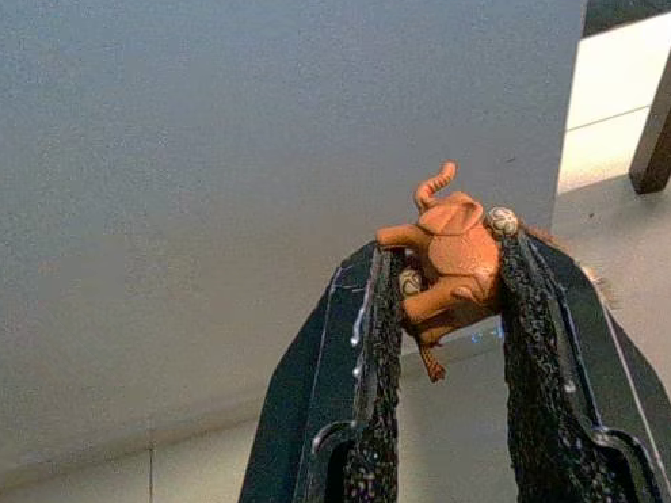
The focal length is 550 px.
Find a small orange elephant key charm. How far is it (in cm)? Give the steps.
Location: (453, 292)
Opposite edges: (391, 227), (493, 314)
Apparent span = √((493 - 391)² + (314 - 227)²) = 134 px
True span ≈ 2.6 cm
Depth = focal length × true span / apparent span = 550 × 2.6 / 134 = 10.7 cm
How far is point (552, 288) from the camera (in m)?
0.09
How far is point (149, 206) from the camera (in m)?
0.34
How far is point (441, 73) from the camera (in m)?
0.30
